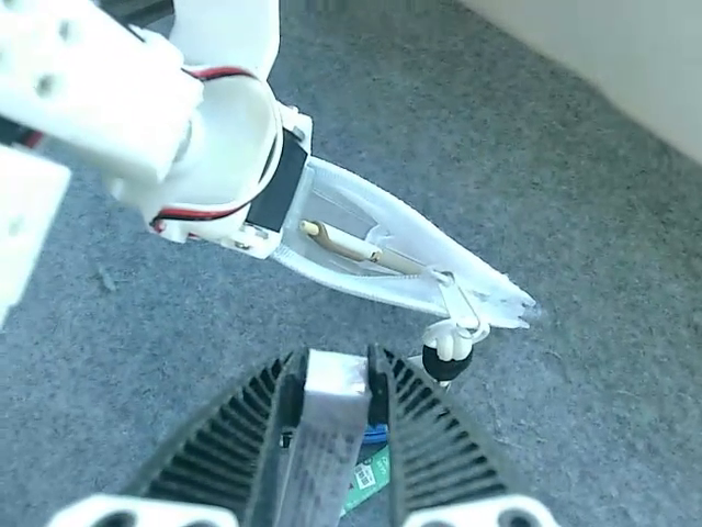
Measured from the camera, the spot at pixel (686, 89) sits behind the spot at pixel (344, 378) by 28.6 cm.
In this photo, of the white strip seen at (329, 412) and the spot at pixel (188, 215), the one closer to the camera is the white strip seen at (329, 412).
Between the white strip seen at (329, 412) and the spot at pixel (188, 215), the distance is 6.9 cm.
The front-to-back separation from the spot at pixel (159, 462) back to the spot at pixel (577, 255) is 31.0 cm.
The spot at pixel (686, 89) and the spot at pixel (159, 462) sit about 47.7 cm from each other.
